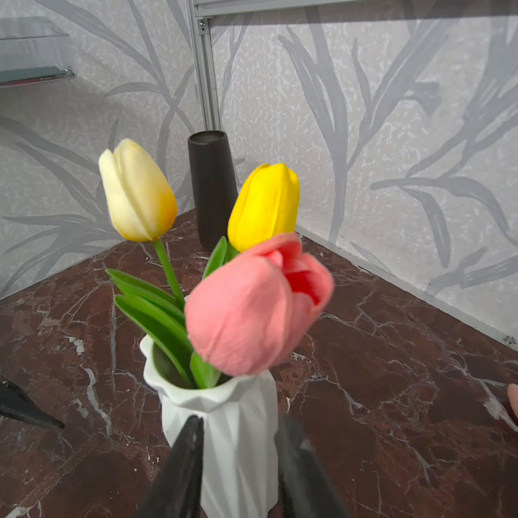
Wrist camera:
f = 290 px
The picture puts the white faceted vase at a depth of 160 millimeters.
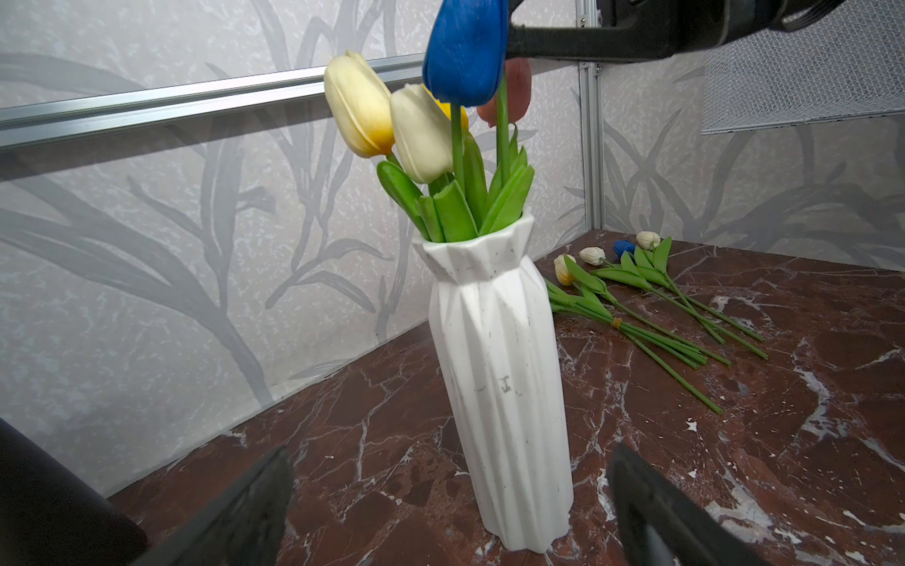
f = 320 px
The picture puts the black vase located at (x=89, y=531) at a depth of 279 millimeters.
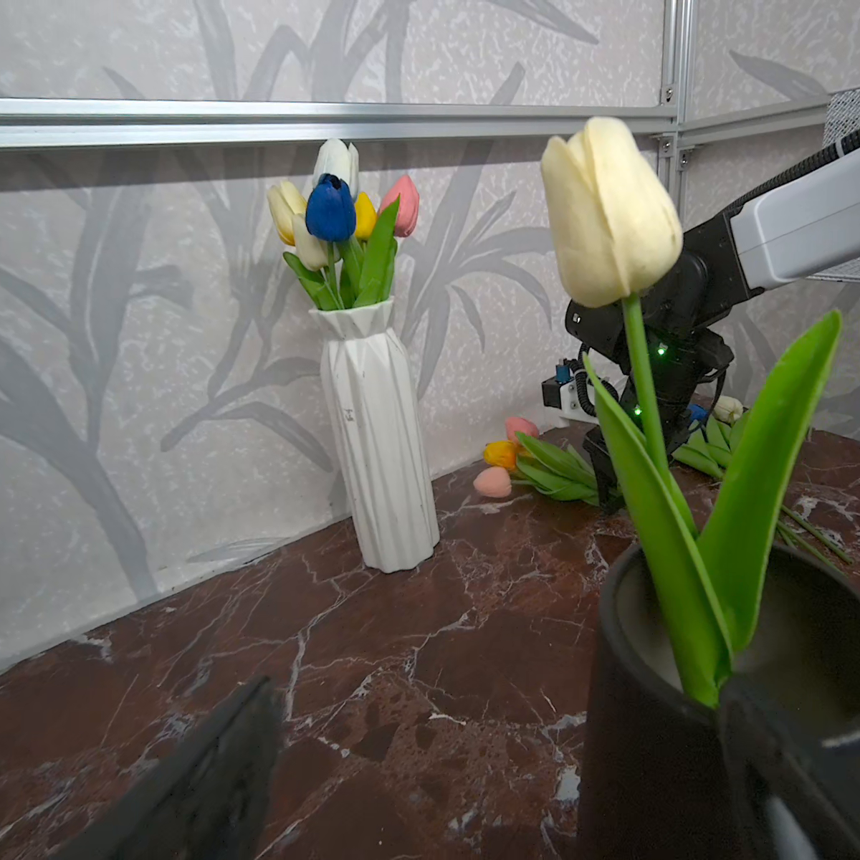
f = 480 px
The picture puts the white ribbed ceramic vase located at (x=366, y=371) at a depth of 402 millimeters.
